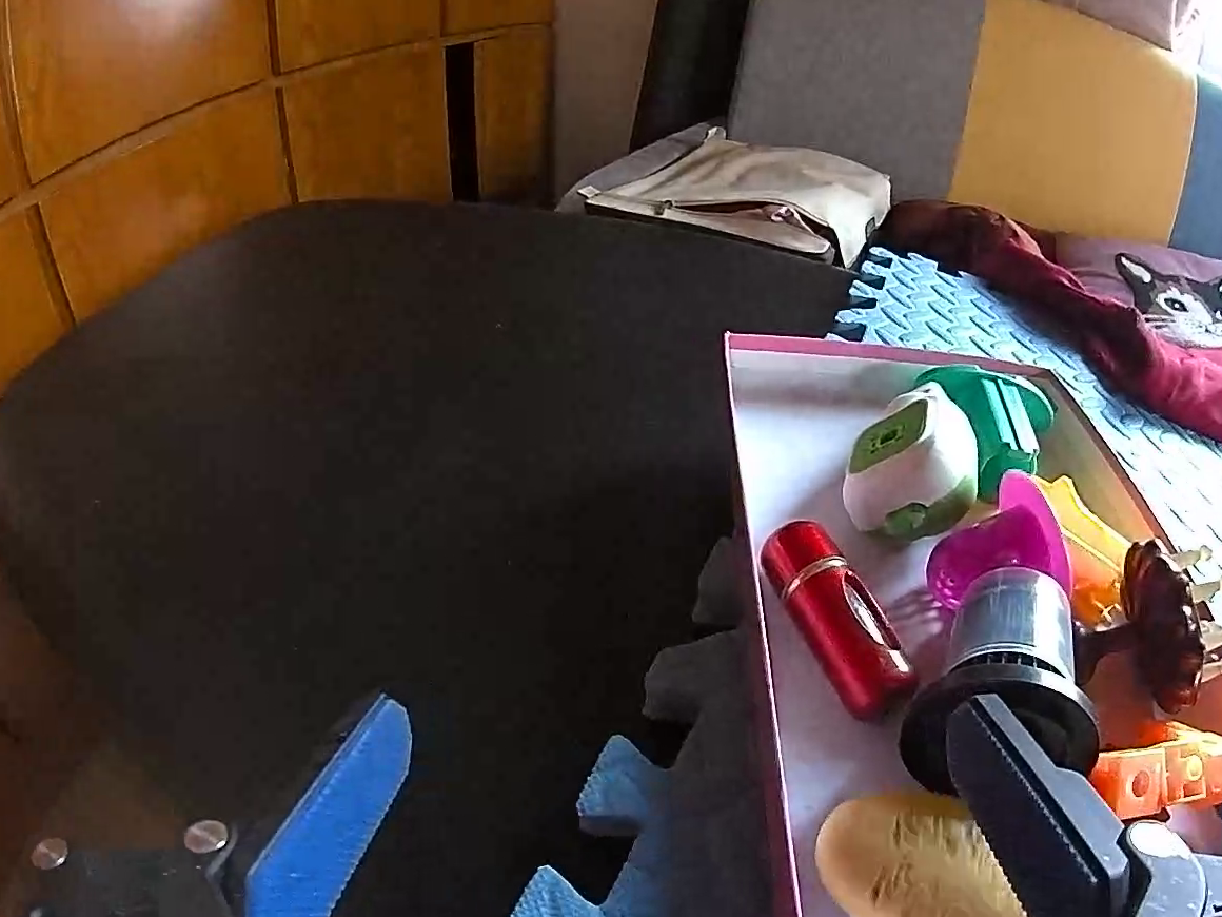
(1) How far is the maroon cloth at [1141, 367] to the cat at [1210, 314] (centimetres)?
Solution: 48.2 centimetres.
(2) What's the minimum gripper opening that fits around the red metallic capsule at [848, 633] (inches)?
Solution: 1.0 inches.
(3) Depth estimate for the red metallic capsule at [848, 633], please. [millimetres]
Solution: 187 millimetres.
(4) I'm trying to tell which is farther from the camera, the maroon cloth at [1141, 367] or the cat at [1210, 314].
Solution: The cat.
